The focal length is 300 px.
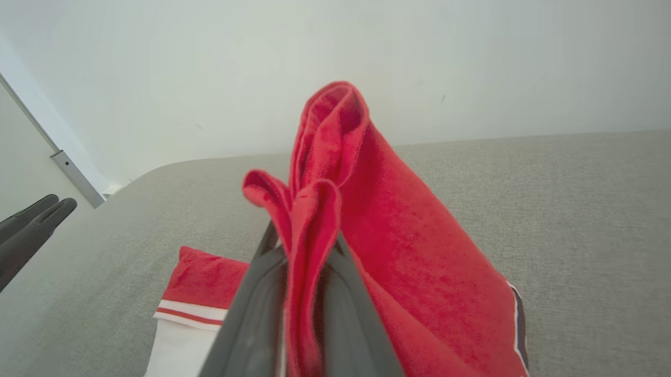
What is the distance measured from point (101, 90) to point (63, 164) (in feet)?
1.209

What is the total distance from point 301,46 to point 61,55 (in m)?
0.730

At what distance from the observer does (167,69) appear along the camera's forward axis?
0.651 m

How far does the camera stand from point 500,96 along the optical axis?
475mm

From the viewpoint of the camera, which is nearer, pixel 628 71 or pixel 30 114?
pixel 628 71

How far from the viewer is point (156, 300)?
273 mm

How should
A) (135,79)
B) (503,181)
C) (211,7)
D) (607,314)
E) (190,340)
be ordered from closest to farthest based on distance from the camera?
(607,314)
(190,340)
(503,181)
(211,7)
(135,79)

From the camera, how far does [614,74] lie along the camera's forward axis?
0.411 metres

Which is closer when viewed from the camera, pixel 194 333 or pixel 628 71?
pixel 194 333

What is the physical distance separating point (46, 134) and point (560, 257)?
1283 mm

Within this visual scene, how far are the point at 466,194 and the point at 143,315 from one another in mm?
313

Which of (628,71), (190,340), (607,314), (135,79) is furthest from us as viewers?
(135,79)

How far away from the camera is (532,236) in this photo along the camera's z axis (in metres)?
0.232

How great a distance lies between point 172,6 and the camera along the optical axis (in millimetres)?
554

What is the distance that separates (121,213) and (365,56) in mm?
460

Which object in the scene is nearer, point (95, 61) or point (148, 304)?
point (148, 304)

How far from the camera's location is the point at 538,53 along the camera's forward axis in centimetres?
42.5

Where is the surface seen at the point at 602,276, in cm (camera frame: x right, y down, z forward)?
(16.7, 5.5, 19.6)

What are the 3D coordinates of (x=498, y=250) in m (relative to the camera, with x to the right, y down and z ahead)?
(0.119, 0.045, 0.229)

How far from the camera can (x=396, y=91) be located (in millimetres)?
521

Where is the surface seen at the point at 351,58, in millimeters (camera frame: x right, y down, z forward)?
(28, -221, 509)

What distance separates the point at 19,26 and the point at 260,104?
2.550 ft

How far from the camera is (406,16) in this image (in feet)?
1.464
